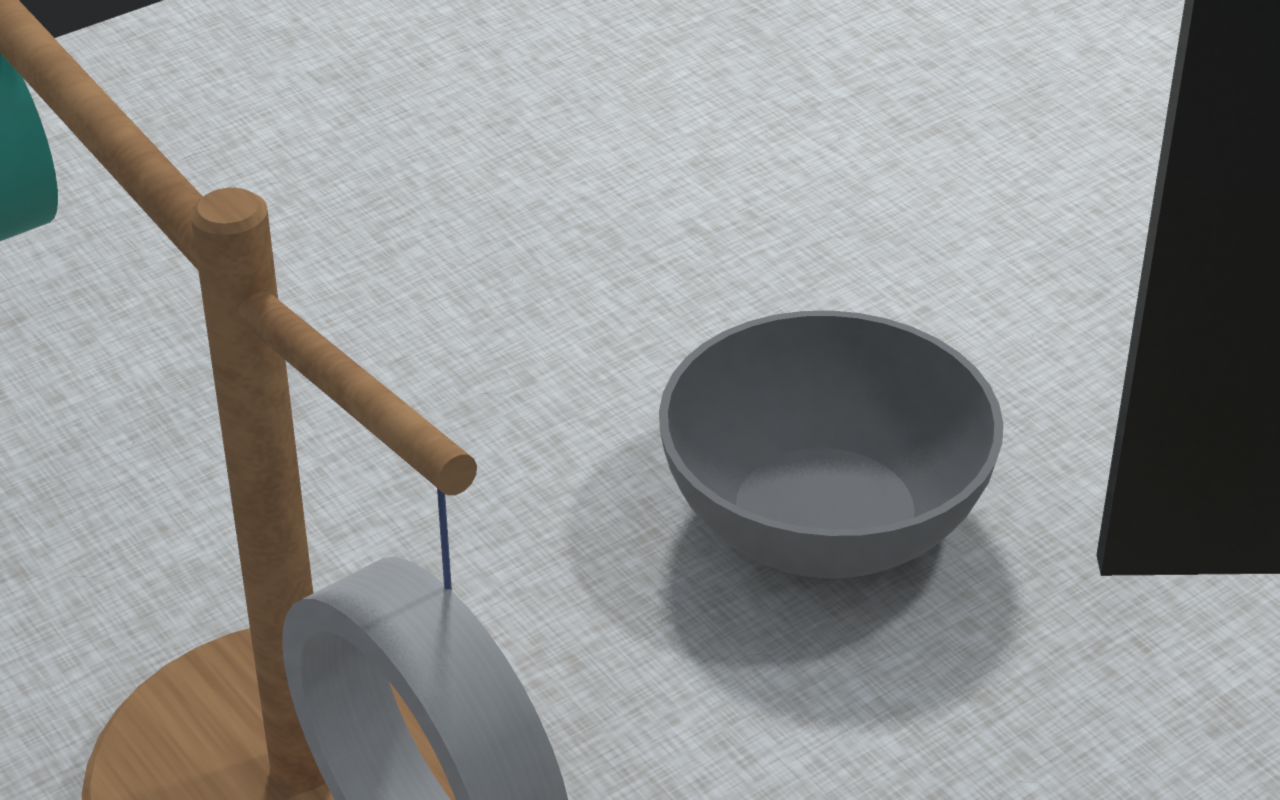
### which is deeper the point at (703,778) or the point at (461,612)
That's the point at (703,778).

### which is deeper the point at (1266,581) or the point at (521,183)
That's the point at (521,183).

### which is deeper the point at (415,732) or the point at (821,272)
That's the point at (821,272).

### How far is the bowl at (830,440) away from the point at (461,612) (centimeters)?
~30.8 centimeters

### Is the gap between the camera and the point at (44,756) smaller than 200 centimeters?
Yes.

